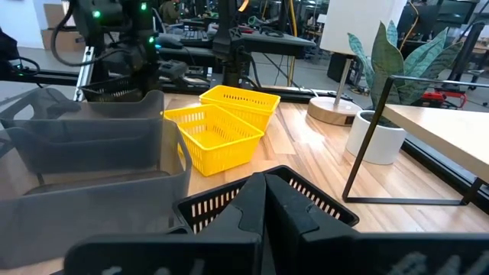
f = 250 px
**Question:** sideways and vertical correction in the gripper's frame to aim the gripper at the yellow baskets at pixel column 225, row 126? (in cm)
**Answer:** left by 4.3; down by 9.0

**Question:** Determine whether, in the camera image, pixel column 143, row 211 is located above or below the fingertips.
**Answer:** below

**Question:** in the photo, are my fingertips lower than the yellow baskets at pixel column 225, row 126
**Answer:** yes

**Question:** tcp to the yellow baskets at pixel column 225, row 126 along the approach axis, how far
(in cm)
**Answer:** 35.7

